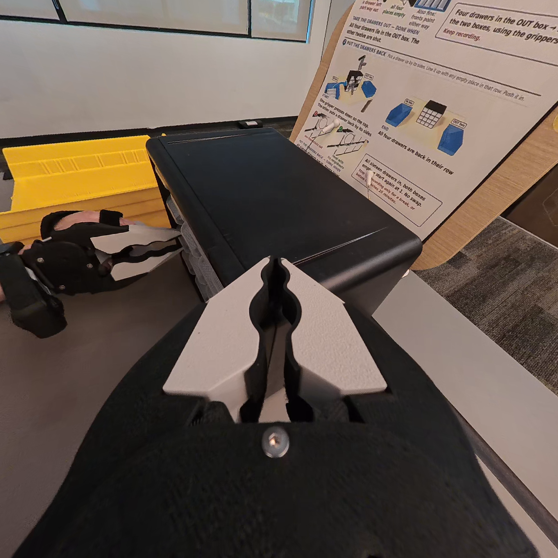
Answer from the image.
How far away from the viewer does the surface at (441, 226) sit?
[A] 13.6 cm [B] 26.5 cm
B
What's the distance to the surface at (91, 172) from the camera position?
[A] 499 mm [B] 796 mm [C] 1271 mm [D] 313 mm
A
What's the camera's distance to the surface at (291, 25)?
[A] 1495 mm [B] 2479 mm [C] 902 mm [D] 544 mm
B
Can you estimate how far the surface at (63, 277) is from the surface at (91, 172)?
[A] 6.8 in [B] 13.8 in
B
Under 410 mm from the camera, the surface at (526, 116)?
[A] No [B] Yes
B
